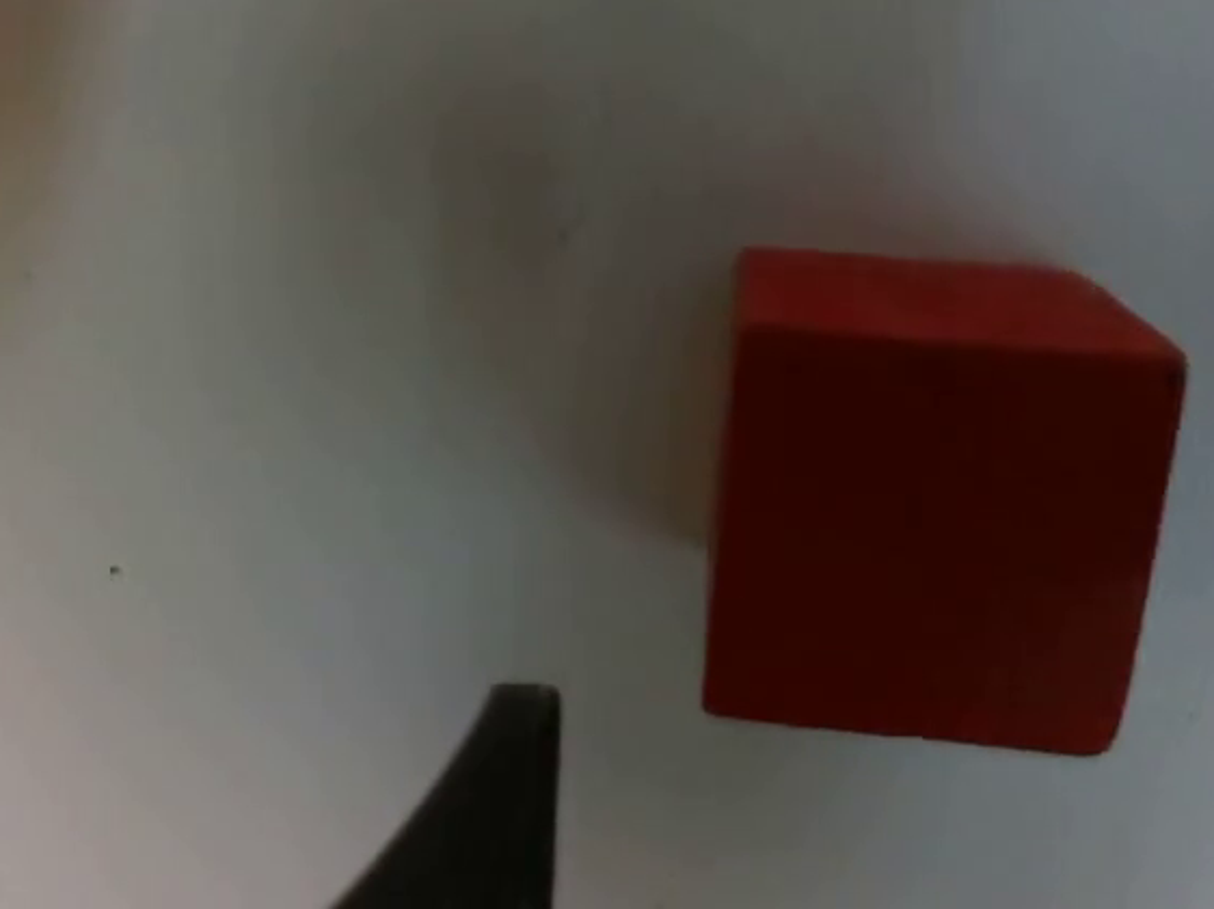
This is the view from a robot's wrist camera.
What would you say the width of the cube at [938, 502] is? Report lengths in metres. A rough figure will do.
Approx. 0.05 metres.
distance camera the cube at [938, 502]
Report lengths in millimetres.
Approx. 153 millimetres.
